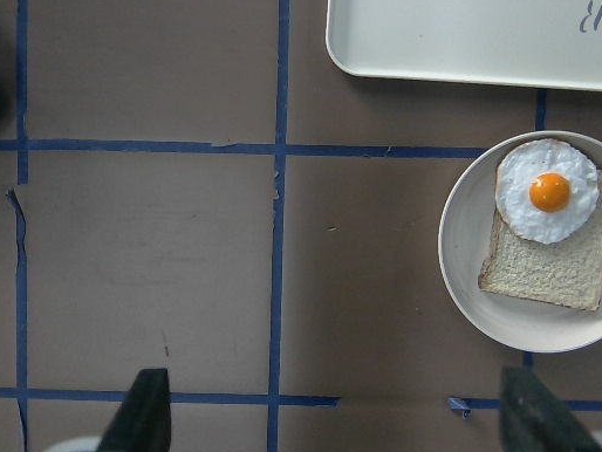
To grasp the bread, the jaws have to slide right.
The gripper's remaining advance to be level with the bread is 0.33 metres.
